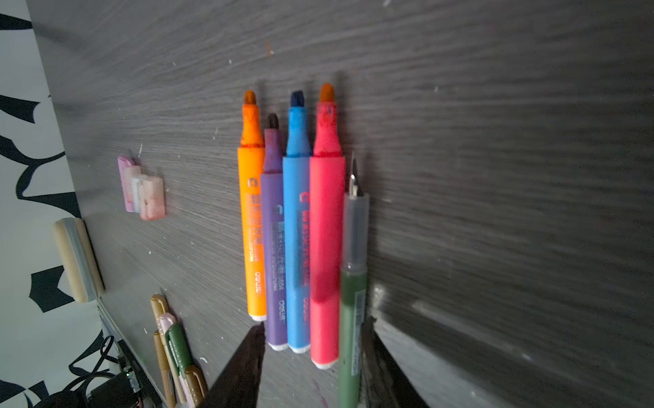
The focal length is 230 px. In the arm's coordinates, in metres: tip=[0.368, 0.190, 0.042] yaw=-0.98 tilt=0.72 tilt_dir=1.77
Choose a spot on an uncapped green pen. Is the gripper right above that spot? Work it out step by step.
Uncapped green pen: at (350, 300)
Going straight down, the gripper lands at: (332, 315)
Error right in the image: about 0.009 m
Error up in the image: about 0.011 m
Image right, in the arm's axes = (cos(yaw), sin(yaw)) = (cos(-0.98), sin(-0.98)) = (0.557, -0.830)
Image up, in the arm's axes = (-sin(yaw), cos(yaw)) = (0.830, 0.557)
Move = error right * image right + error up * image up = 0.009 * (0.557, -0.830) + 0.011 * (0.830, 0.557) = (0.014, -0.001) m
Target = tip + move = (0.368, 0.190) + (0.014, -0.001) = (0.382, 0.189) m
Distance to move = sqrt(0.014^2 + (-0.001)^2) = 0.014 m
Lined up (within 0.02 m)? 0.014 < 0.02, so yes
